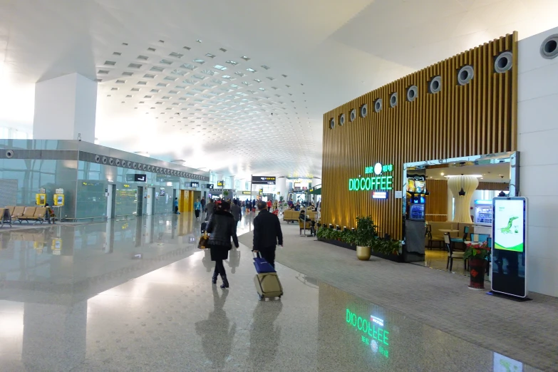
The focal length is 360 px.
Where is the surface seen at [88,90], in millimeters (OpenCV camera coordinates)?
(-9824, -4894, 18500)

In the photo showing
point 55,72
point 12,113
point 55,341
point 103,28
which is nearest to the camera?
point 55,341

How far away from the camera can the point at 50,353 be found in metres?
3.39

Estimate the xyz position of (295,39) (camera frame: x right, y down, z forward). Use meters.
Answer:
(0.62, -5.51, 13.52)

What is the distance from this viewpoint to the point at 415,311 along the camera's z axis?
5.19 m

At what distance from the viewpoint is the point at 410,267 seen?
9.03 metres

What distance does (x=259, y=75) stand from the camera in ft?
59.4

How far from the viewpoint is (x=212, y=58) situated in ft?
53.6

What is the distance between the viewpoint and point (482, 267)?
6.75m

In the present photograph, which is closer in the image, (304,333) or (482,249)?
(304,333)

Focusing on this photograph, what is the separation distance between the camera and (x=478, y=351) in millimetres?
3803

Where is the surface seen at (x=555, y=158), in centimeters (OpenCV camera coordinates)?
(495, -49, 643)

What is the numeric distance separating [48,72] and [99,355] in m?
18.1

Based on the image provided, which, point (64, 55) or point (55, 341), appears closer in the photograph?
point (55, 341)

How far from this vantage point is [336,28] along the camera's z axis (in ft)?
41.1

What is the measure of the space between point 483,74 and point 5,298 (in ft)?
31.9

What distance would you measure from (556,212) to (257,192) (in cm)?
7116

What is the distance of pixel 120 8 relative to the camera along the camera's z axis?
11969mm

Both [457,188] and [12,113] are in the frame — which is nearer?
[457,188]

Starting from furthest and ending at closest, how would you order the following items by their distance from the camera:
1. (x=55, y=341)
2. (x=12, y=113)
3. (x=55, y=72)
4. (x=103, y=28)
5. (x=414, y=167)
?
1. (x=12, y=113)
2. (x=55, y=72)
3. (x=103, y=28)
4. (x=414, y=167)
5. (x=55, y=341)

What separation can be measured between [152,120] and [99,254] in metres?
19.3

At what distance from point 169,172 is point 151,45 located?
1781 centimetres

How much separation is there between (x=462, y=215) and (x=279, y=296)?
37.6 ft
